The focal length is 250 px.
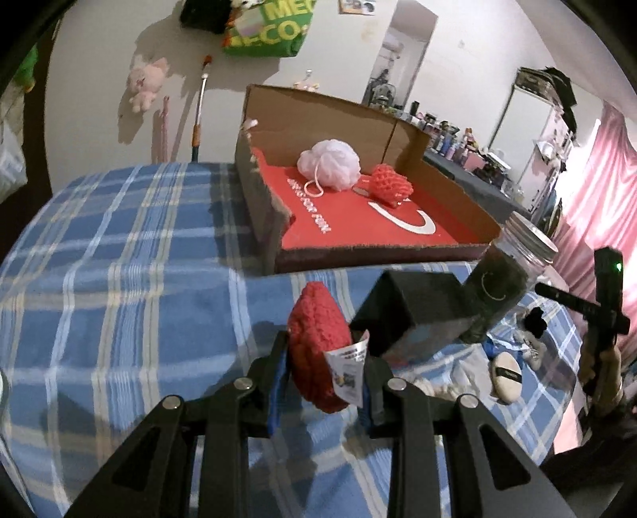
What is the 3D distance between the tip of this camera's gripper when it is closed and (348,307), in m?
0.07

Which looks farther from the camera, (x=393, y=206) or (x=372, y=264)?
(x=393, y=206)

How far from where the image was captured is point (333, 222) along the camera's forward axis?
0.29m

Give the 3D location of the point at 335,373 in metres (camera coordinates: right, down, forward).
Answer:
(0.006, 0.037, 0.088)

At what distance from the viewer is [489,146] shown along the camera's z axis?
59.39 inches

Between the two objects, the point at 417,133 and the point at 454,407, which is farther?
the point at 417,133

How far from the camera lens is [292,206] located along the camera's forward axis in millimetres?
290

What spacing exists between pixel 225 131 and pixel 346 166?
3.166ft

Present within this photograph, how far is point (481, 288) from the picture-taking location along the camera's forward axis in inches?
7.23

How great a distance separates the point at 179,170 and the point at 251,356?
1.039 ft

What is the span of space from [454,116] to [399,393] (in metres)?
1.91

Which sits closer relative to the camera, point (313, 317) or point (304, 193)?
point (313, 317)

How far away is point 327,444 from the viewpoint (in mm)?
114

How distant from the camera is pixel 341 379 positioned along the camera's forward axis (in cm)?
8.5

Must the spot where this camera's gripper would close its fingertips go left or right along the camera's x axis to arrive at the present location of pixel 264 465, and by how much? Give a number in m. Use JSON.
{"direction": "left", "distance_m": 0.028}

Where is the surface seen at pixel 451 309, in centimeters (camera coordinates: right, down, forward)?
(8.0, 2.0, 13.2)

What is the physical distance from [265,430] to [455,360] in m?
0.18

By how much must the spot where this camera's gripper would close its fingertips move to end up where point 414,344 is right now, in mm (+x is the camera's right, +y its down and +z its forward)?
(58, 6, 5)

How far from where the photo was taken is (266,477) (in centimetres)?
9.2

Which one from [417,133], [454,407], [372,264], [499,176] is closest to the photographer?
[454,407]

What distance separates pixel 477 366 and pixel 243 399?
0.20m

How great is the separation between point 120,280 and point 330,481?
7.90 inches

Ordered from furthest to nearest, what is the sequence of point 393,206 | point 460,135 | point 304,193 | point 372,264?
point 460,135 > point 393,206 > point 304,193 > point 372,264

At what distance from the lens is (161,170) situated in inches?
11.64

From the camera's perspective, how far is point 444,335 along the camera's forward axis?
0.461ft

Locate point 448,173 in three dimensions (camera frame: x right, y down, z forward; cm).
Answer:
(50.9, -40.4, 80.0)

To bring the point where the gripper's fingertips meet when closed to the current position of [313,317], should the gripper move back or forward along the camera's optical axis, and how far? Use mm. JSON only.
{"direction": "back", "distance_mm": 22}
